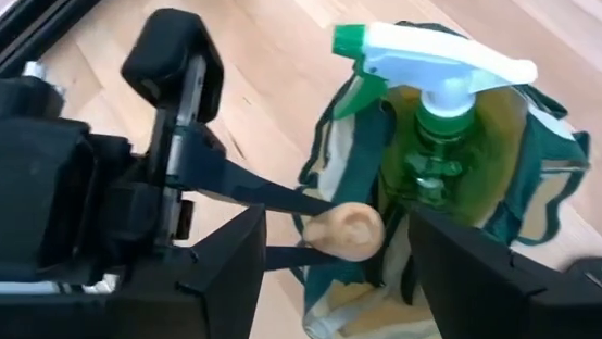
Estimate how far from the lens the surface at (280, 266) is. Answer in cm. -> About 15.4 cm.
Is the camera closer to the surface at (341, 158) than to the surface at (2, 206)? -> Nope.
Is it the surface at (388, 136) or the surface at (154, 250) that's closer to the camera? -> The surface at (154, 250).
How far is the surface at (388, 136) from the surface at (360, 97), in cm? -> About 3.1 cm.
